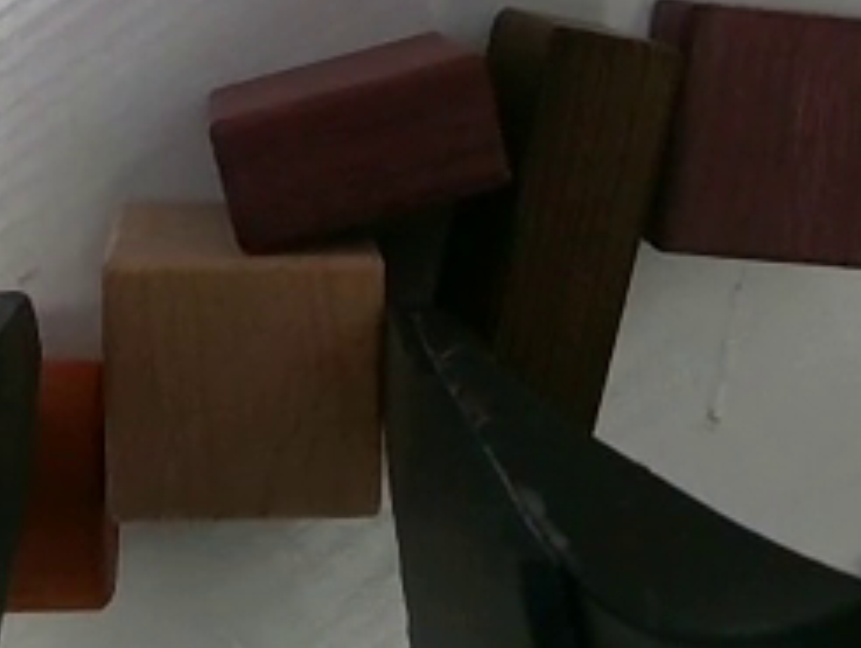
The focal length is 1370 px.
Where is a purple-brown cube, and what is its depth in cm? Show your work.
Location: (792, 131)
Endpoints: (772, 262), (794, 11)
Apparent size = √((794 - 772)² + (262 - 11)²) = 252 px
Real size ≈ 2.9 cm
Depth = focal length × real size / apparent size = 1370 × 2.9 / 252 = 15.8 cm
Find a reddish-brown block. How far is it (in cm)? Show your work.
Location: (362, 141)
Endpoints: (222, 182), (496, 107)
Apparent size = √((496 - 222)² + (182 - 107)²) = 284 px
Real size ≈ 2.9 cm
Depth = focal length × real size / apparent size = 1370 × 2.9 / 284 = 14.0 cm
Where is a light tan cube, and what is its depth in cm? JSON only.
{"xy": [243, 362], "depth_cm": 14.4}
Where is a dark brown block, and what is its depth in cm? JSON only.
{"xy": [572, 204], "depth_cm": 14.4}
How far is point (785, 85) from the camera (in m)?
0.157
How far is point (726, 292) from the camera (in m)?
0.176
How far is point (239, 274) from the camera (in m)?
0.142
